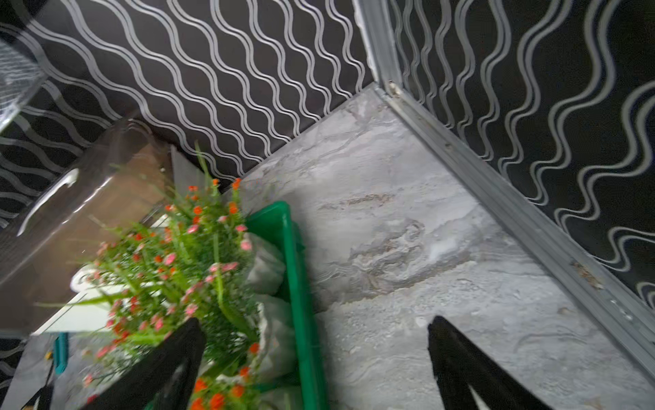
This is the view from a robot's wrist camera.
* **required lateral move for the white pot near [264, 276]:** left
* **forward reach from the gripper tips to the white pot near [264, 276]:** 17.1 centimeters
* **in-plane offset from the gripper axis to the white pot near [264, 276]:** 7.5 centimeters to the left and 13.5 centimeters down
